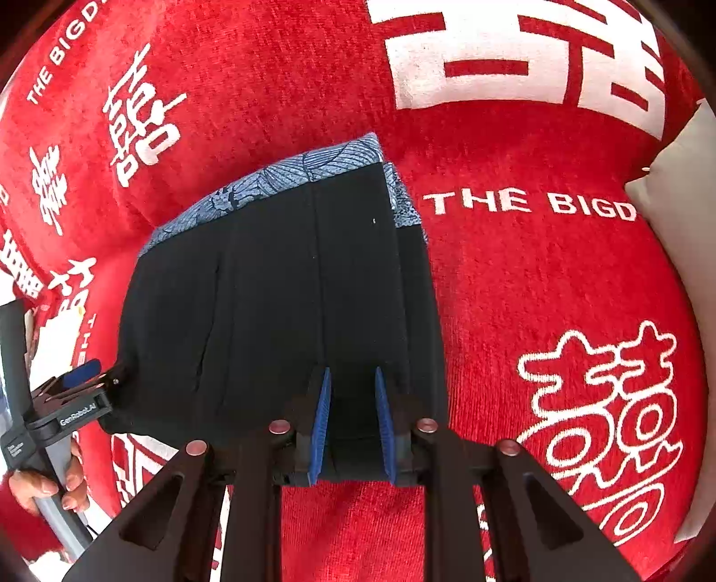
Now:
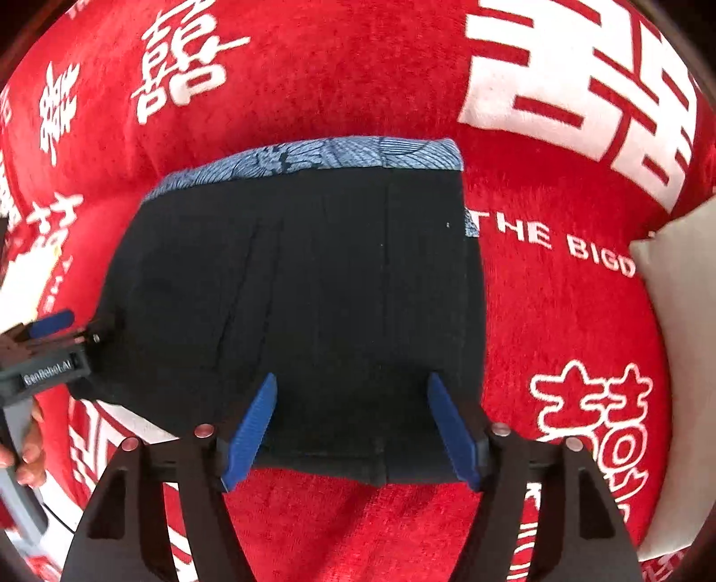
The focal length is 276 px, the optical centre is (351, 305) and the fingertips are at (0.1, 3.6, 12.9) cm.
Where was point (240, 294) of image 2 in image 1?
[213, 323]
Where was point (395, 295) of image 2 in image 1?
[329, 302]
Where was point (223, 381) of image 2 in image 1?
[205, 400]
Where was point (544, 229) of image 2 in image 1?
[519, 193]
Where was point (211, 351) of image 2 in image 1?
[194, 377]
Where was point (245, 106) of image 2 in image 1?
[204, 153]
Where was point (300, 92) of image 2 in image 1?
[243, 128]
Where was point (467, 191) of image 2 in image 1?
[429, 176]
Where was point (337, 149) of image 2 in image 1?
[270, 177]
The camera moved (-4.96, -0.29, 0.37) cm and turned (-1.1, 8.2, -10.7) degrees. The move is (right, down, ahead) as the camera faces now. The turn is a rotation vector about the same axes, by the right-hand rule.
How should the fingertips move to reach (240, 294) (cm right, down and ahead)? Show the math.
Same point in image 1: (213, 323)
Lens distortion: too large to triangulate
Depth by eye: about 13.9 cm
Right of the camera: about -5.9 cm
Down from the camera: about -0.6 cm
From the fingertips = (right, down, depth) - fingertips = (-5.9, -0.6, 13.9) - (0.1, 3.6, 12.9) = (-6.0, -4.2, 1.0) cm
Between the fingers? no
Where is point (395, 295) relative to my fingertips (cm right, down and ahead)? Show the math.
Same point in image 1: (329, 302)
Lens distortion: small
Corrected for the turn = (329, 302) rotated by (1.1, -8.2, 10.7) degrees = (290, 289)
Disparity in x = 290 - 395 = -105 px
Pixels from centre = 290 - 351 = -61 px
Depth = (focal length * move right - pixels from centre * move ahead) / disparity = (276 * (-4.96) - (-61) * 0.37) / (-105) = (-1368.96 - (-22.57)) / (-105) = -1346.39 / (-105) = 12.8 cm
Right of the camera = (x - centre x) * depth / focal length = (395 - 351) * 12.8 / 276 = 2.0 cm
Down from the camera = (y - centre y) * depth / focal length = (295 - 305) * 12.8 / 276 = -0.5 cm
From the fingertips = (right, down, depth) - fingertips = (2.0, -0.5, 12.8) - (0.1, 3.6, 12.9) = (1.9, -4.1, -0.1) cm
Between the fingers? no
